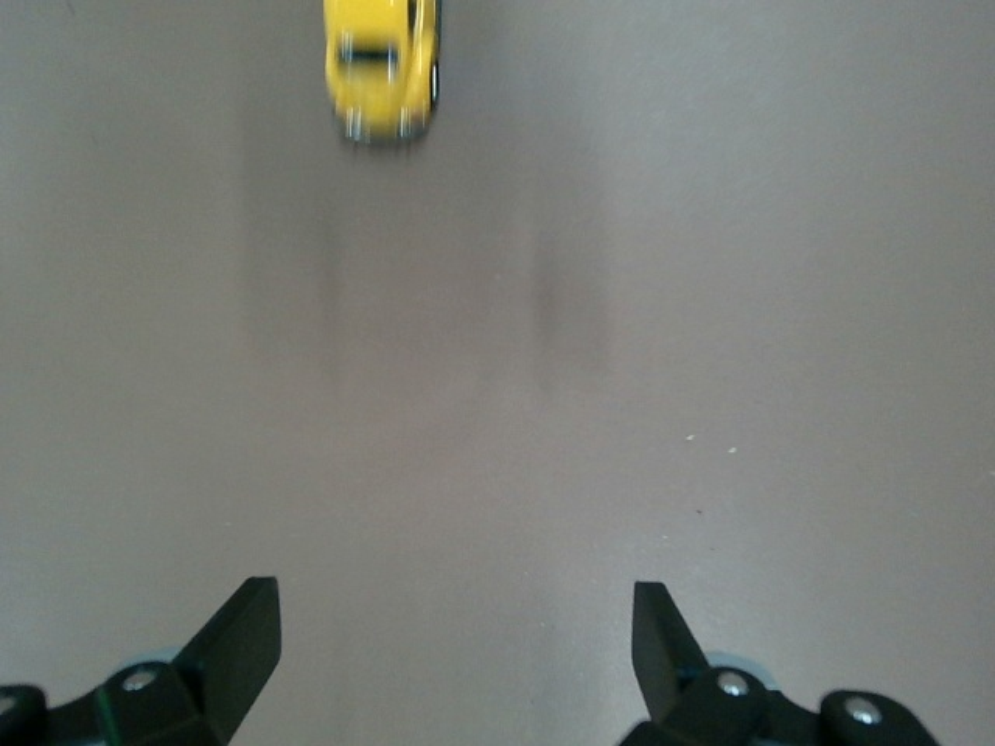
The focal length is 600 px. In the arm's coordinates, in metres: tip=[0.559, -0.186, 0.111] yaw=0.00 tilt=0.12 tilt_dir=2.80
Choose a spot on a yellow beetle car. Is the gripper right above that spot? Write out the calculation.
Yellow beetle car: at (381, 55)
Where the gripper would land: (503, 485)
Gap right in the image: about -0.040 m
Gap up in the image: about 0.178 m
Image right, in the arm's axes = (cos(yaw), sin(yaw)) = (cos(0.00), sin(0.00)) = (1.000, 0.000)
Image up, in the arm's axes = (-sin(yaw), cos(yaw)) = (0.000, 1.000)
Move = gap right * image right + gap up * image up = -0.040 * (1.000, 0.000) + 0.178 * (0.000, 1.000) = (-0.040, 0.178) m
Target = tip + move = (0.559, -0.186) + (-0.040, 0.178) = (0.519, -0.008) m
Length of the move = sqrt((-0.040)^2 + 0.178^2) = 0.182 m
Lined up (within 0.02 m)? 0.182 >= 0.02, so no
